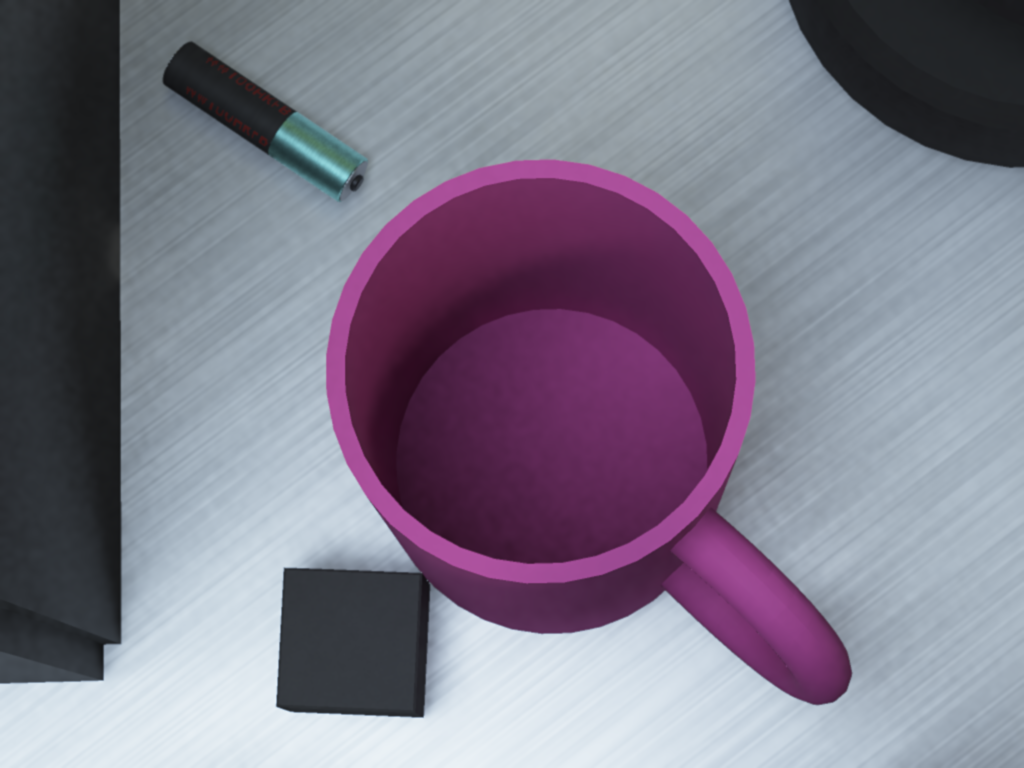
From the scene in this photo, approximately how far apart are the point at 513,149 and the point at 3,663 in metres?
0.15

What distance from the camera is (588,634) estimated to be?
524mm

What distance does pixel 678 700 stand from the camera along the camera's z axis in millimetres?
521

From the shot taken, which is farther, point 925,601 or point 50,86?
point 925,601

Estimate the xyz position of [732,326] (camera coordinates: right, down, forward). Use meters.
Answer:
(0.034, -0.009, 0.418)

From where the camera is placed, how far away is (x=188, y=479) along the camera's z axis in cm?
53.1

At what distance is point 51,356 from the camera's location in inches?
18.34

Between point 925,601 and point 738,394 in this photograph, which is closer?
point 738,394

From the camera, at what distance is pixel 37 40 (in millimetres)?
462

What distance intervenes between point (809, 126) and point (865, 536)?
8.4 centimetres

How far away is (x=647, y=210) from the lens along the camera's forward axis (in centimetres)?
42.2

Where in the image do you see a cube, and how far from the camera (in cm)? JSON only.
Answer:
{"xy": [353, 642], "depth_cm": 49.9}

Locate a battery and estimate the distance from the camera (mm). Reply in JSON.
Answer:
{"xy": [265, 121], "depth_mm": 532}

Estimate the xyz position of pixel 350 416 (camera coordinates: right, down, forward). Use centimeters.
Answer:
(-2.5, 0.5, 41.8)

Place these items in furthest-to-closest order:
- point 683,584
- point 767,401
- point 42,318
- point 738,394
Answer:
point 767,401 → point 683,584 → point 42,318 → point 738,394

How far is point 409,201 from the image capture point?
539 millimetres

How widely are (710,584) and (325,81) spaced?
164 mm

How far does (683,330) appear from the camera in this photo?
48.5cm

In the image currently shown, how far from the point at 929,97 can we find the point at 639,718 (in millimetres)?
132
